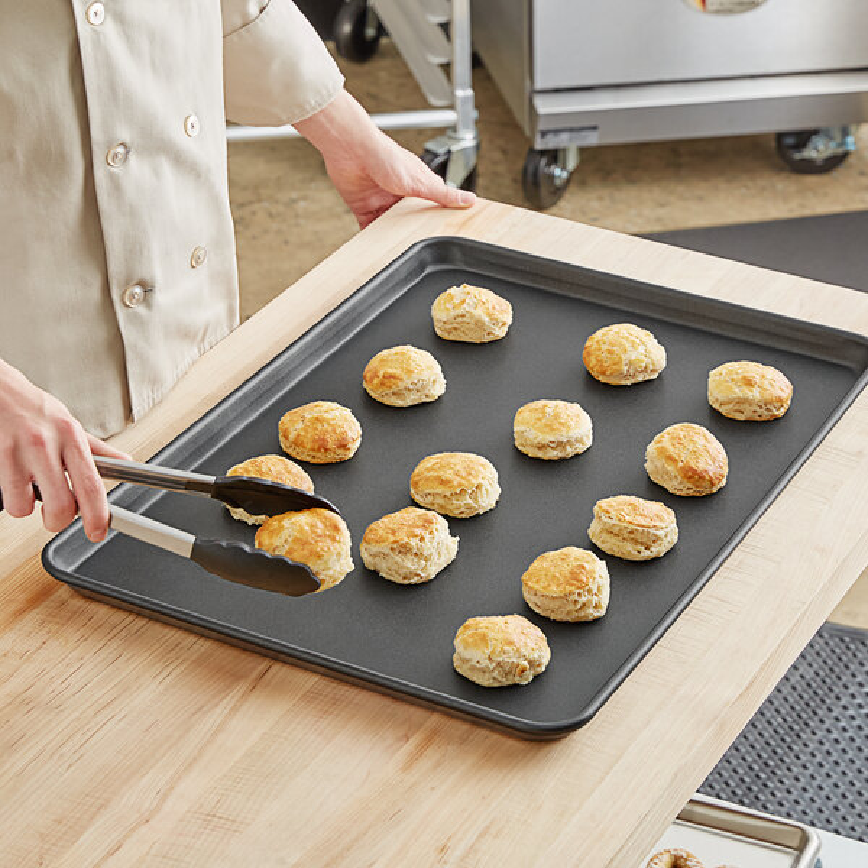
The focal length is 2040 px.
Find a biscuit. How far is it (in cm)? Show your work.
Location: (501, 650)
Edge pixels: (456, 650), (550, 651)
Span in the image = √((550 − 456)² + (651 − 650)²) = 94 px
Real span ≈ 7.0 cm
Distance from the camera = focal length × real span ÷ span in the image = 2040 × 7.0 ÷ 94 = 151.9 cm
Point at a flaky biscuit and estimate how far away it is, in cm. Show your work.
Location: (408, 546)
Edge pixels: (360, 550), (457, 541)
Span in the image = √((457 − 360)² + (550 − 541)²) = 97 px
Real span ≈ 7.7 cm
Distance from the camera = focal length × real span ÷ span in the image = 2040 × 7.7 ÷ 97 = 161.9 cm
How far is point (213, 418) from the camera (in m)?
1.755
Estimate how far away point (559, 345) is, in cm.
185.5
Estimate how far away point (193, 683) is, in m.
1.541
